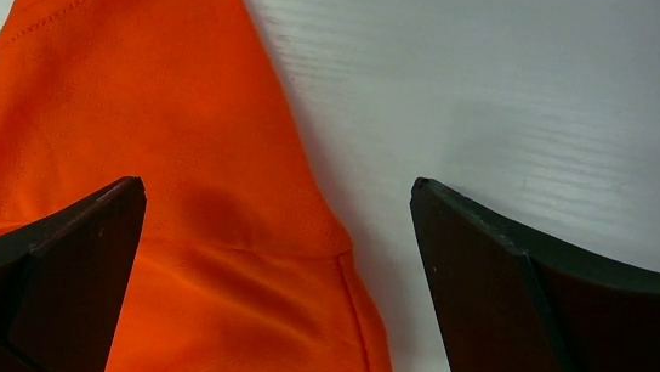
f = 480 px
(1) Could you work out how far sideways the hand needs to shift to line up with the orange cloth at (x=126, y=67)?
Solution: Left: 0.056 metres
(2) Measured only along the gripper's pointing direction, how far away from the fingertips is the orange cloth?
Solution: 0.050 metres
